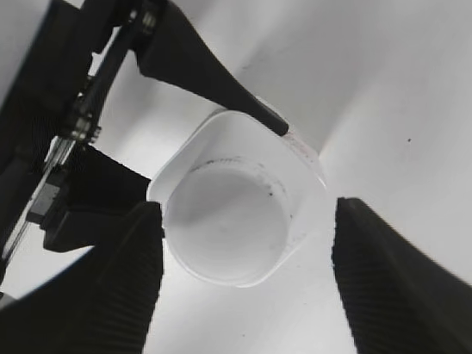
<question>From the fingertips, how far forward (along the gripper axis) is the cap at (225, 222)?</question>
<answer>0.9 cm.</answer>
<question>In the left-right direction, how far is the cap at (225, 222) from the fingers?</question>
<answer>0.7 cm to the left.</answer>
